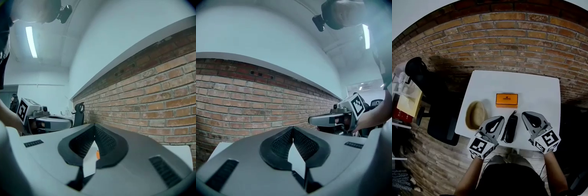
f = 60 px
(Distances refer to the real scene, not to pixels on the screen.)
| the spot at column 132, row 77 / the spot at column 71, row 109 distance | 2442 mm |
| Euclidean the spot at column 94, row 81–the spot at column 134, row 116 | 639 mm |
| the spot at column 66, row 90/the spot at column 93, row 113 closer to camera | the spot at column 93, row 113 |
| farther from viewpoint the spot at column 127, row 66 vs the spot at column 71, row 109 | the spot at column 71, row 109 |
